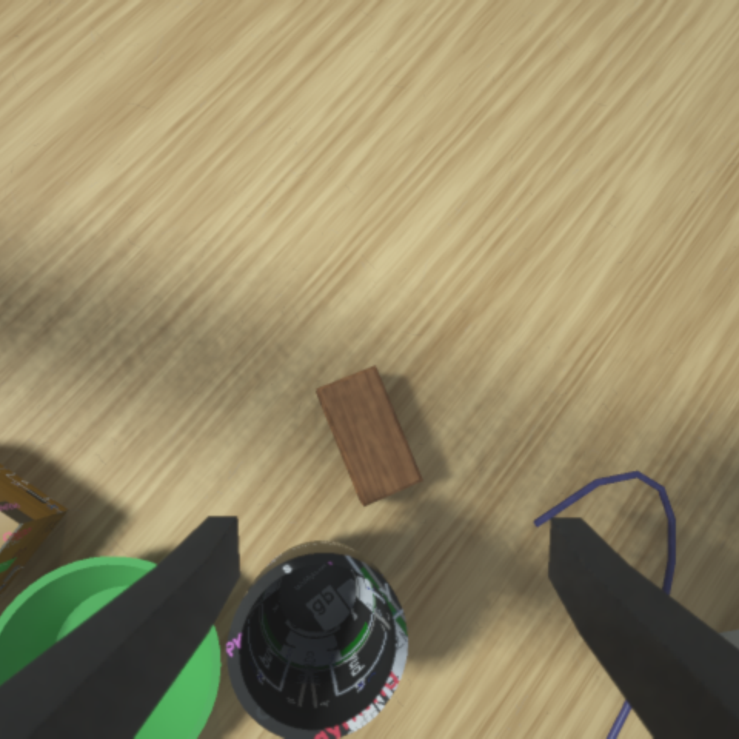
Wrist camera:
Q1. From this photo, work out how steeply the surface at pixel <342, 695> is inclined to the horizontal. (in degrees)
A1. Around 86°

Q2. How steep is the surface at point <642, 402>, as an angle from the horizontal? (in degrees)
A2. Around 0°

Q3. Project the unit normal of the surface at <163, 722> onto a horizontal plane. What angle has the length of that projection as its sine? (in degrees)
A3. Around 56°

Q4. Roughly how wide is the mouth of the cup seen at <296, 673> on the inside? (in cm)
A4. Around 5.1 centimeters

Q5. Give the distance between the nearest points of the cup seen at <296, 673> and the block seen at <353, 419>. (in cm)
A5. Around 1.6 centimeters

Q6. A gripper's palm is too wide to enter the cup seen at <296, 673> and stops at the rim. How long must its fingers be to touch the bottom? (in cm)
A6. Around 6.0 centimeters

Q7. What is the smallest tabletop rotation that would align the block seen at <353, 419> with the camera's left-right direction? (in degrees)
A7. Around 68°

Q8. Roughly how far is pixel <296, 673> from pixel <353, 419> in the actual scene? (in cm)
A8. Around 9.9 centimeters

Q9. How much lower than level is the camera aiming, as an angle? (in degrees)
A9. Around 80°

